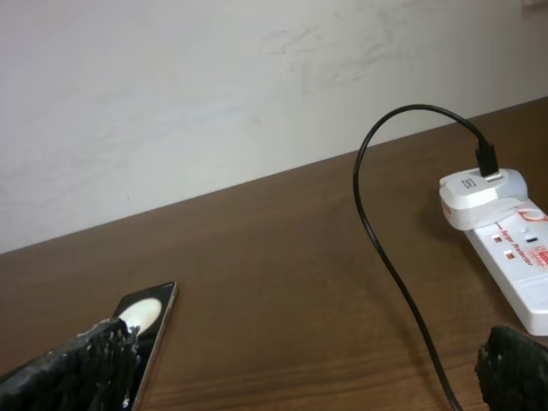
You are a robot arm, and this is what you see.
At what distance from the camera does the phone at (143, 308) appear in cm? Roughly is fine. 40 centimetres
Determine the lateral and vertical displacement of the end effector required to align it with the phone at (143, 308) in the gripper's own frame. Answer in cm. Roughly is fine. 19 centimetres to the left, 20 centimetres down
